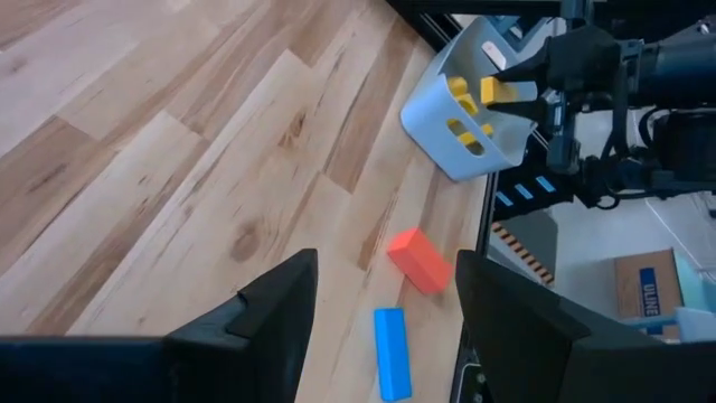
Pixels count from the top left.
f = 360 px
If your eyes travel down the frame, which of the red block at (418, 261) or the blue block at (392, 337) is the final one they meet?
The blue block
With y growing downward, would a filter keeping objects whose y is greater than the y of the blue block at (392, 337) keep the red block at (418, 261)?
No
